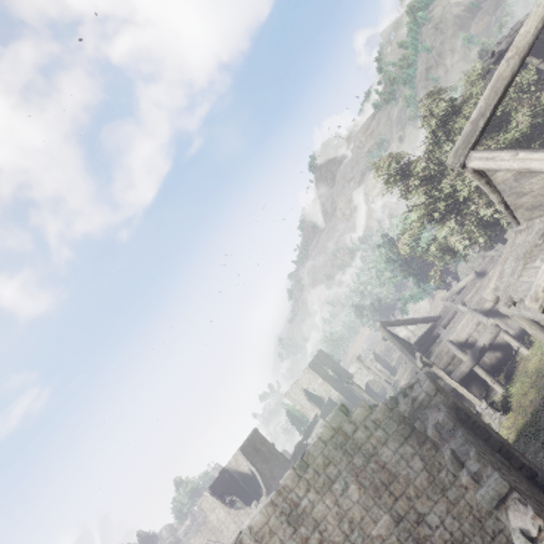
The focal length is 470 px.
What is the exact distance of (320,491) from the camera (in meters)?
16.6

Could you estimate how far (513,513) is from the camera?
40.3 ft

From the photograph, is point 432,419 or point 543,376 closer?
point 432,419

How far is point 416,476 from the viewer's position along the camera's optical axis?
1597 centimetres

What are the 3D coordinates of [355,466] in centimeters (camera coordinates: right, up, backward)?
(260, -590, -1633)

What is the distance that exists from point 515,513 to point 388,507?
4.69 meters

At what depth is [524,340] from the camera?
2789 cm

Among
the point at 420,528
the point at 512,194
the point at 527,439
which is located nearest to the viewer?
the point at 512,194

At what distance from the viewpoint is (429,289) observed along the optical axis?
4569cm

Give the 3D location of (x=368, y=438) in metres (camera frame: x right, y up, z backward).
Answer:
(3.03, -5.04, -16.23)

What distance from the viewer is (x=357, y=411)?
53.4 feet

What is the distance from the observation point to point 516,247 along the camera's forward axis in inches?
587

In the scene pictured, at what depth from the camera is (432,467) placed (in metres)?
15.9

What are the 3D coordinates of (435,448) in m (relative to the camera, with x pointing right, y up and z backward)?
(4.96, -5.18, -15.86)

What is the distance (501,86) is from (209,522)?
168 ft

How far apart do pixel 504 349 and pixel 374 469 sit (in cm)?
1569

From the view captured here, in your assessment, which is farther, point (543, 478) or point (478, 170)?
point (543, 478)

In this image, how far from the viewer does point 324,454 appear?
1651 centimetres

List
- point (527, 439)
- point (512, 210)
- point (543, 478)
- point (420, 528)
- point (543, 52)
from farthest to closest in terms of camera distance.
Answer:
point (543, 52) → point (527, 439) → point (420, 528) → point (543, 478) → point (512, 210)

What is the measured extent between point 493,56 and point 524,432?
20.5 metres

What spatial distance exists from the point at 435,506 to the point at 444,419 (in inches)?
132

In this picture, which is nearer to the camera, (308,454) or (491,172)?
(491,172)

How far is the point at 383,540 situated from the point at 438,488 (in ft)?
7.54
